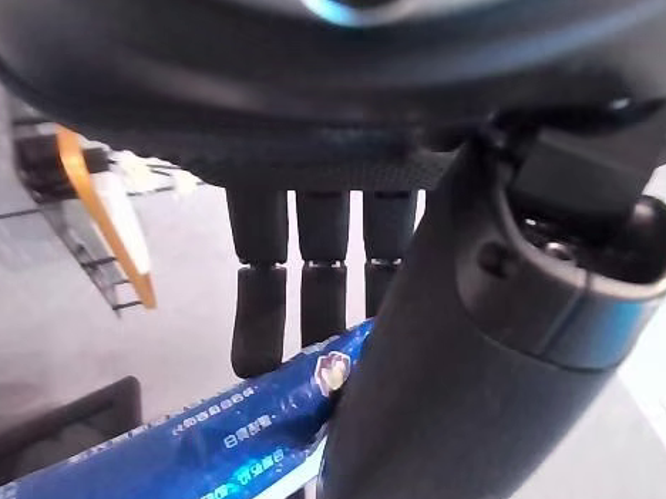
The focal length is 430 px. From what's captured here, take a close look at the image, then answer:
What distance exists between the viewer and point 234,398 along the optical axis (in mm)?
109

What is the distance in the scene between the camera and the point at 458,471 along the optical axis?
6.6 centimetres

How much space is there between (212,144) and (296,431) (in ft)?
0.23

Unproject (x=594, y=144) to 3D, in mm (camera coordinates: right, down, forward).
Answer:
(30, -12, 49)

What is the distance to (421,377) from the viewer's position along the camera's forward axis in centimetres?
6.0

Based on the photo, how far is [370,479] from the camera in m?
0.08

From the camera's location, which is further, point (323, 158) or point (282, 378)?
point (282, 378)

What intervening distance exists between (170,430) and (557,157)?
99mm

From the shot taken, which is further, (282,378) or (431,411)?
(282,378)

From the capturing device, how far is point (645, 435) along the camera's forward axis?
1094mm

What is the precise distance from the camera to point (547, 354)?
0.167 ft

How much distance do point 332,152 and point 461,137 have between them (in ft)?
0.06

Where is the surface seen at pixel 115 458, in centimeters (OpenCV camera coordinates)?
(-4.9, 4.7, 9.7)

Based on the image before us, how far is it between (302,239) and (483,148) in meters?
0.10

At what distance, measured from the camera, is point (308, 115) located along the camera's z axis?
2.22 inches

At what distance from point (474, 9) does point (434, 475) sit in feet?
0.22

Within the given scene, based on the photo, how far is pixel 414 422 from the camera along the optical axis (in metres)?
0.06

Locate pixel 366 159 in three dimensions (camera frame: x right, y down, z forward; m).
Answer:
(0.005, -0.014, 0.068)

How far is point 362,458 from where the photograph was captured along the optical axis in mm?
76

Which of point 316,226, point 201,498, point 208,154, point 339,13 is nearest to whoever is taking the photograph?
point 339,13

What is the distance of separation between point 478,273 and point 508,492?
48 millimetres

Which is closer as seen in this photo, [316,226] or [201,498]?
[201,498]

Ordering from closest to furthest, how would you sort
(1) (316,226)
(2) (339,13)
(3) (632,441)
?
(2) (339,13) → (1) (316,226) → (3) (632,441)
